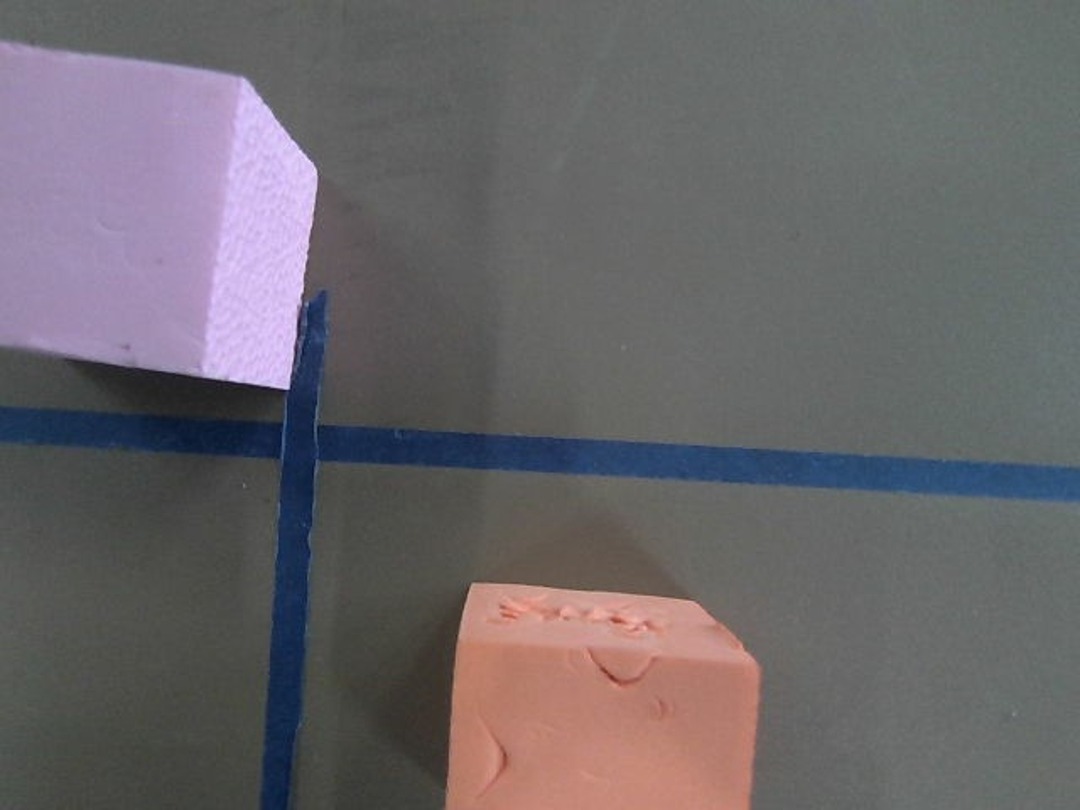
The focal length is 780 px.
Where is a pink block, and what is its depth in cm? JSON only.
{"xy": [159, 193], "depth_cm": 15.3}
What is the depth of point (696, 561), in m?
0.216
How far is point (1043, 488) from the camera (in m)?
0.221
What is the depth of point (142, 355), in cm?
15.2
